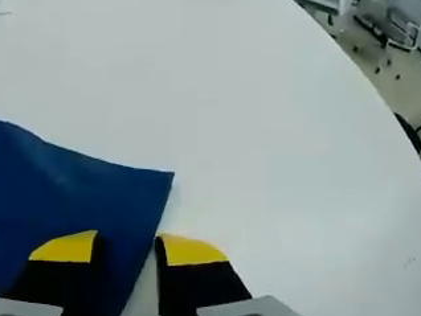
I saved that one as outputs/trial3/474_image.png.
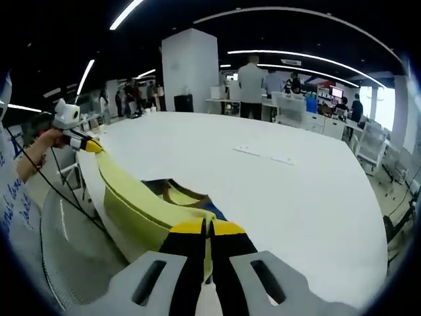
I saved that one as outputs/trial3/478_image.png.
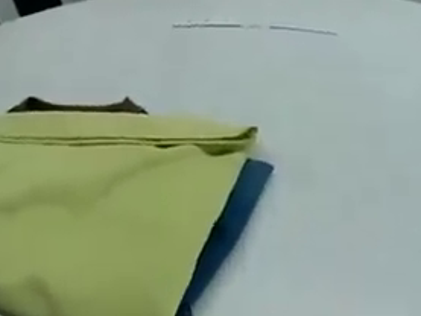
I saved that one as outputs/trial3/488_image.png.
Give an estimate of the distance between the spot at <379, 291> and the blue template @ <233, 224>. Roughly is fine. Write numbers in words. Nine centimetres
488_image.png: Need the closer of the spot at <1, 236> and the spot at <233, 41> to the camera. The spot at <1, 236>
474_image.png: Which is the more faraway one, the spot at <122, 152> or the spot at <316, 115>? The spot at <316, 115>
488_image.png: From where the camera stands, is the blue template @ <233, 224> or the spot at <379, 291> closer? The spot at <379, 291>
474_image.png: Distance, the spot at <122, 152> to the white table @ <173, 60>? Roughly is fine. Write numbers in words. Eleven centimetres
